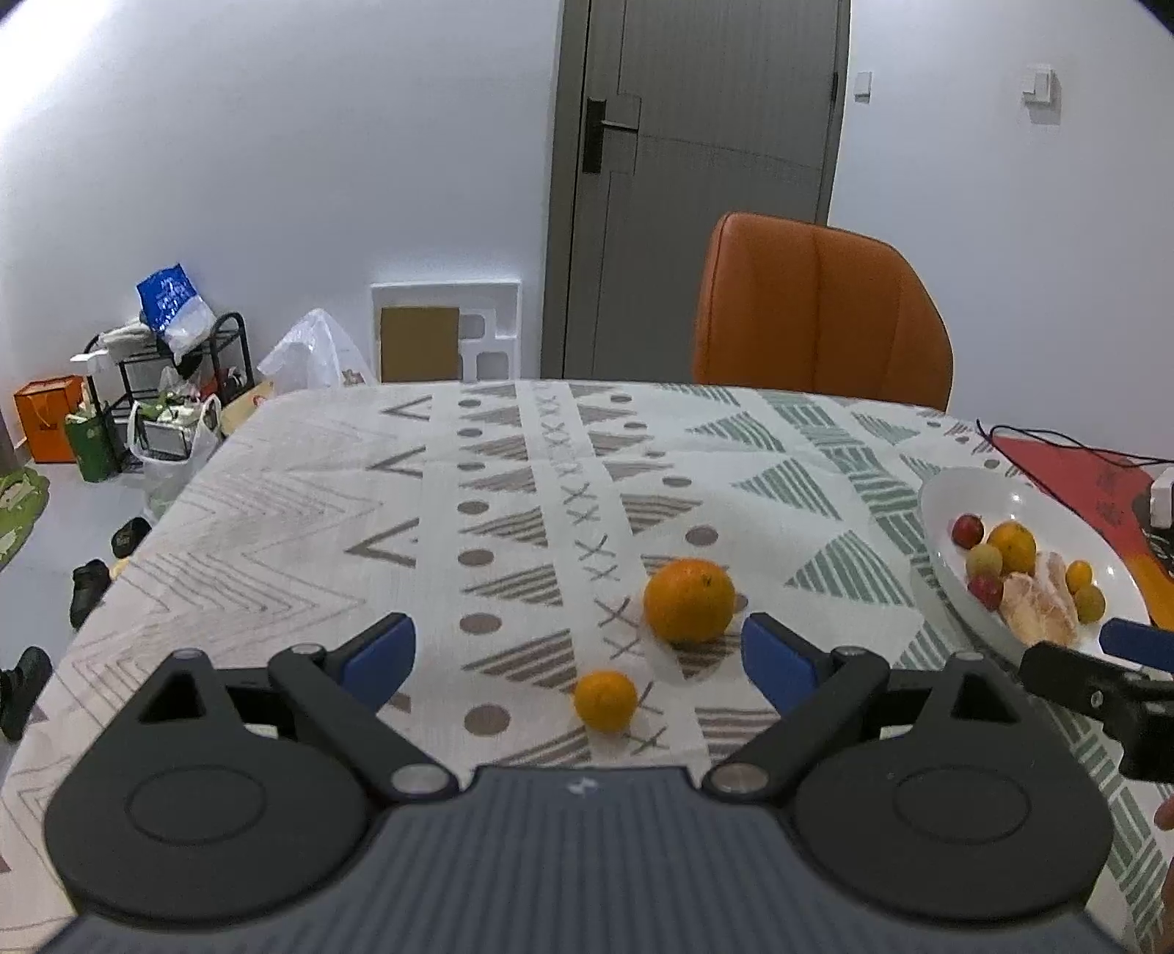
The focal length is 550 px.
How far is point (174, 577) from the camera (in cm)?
23.9
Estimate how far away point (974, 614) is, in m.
0.225
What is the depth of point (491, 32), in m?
1.097
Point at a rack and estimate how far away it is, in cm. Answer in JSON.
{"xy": [230, 326], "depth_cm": 143.1}
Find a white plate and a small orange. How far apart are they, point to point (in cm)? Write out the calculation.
White plate: pixel (960, 492), depth ≈ 32.2 cm
Small orange: pixel (690, 597), depth ≈ 22.9 cm
Difference across the image ≈ 22.7 cm
Depth difference = 32.2 − 22.9 = 9.3 cm
Straight-line distance = √(difference across the image² + depth difference²) = √(22.7² + 9.3²) = 24.5 cm
